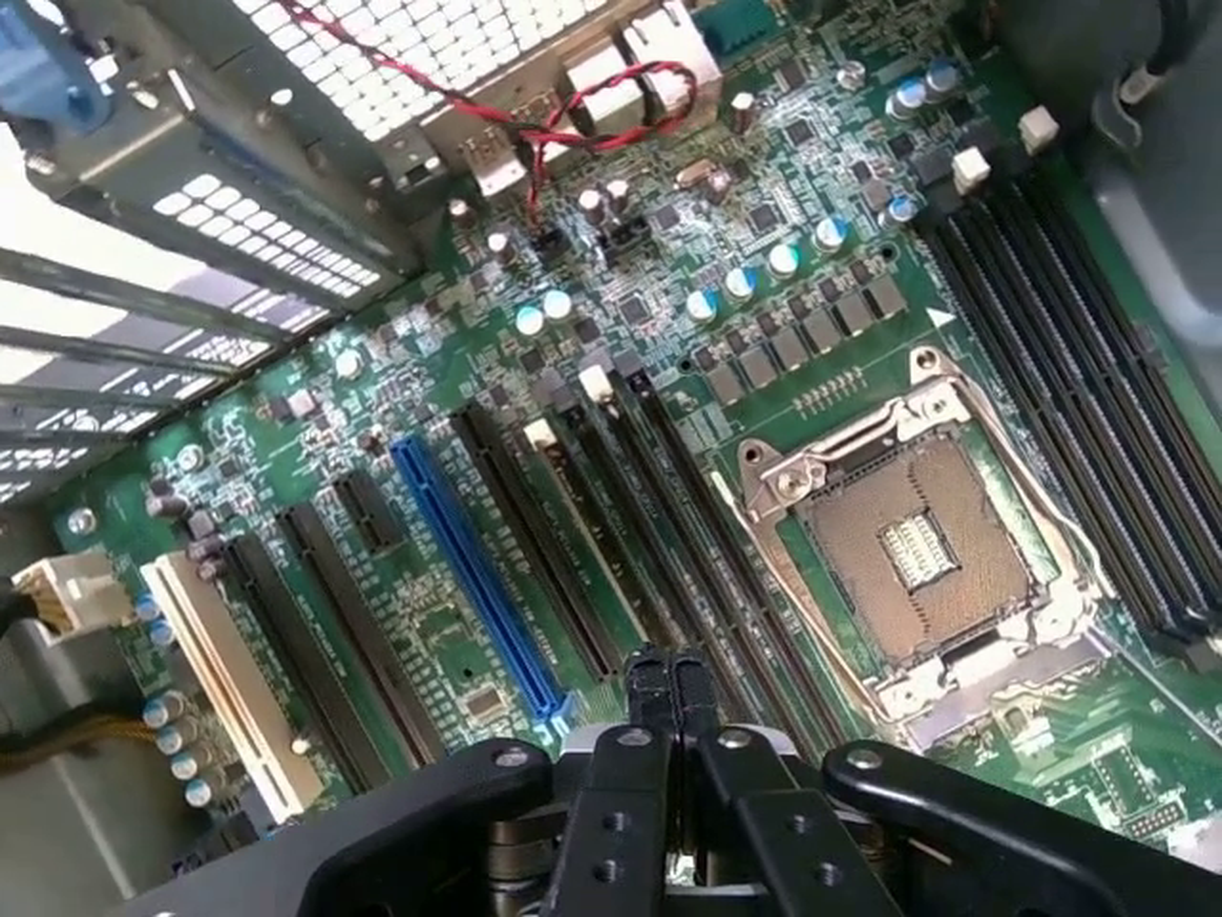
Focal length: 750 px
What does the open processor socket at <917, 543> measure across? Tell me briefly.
Somewhere near 0.076m.
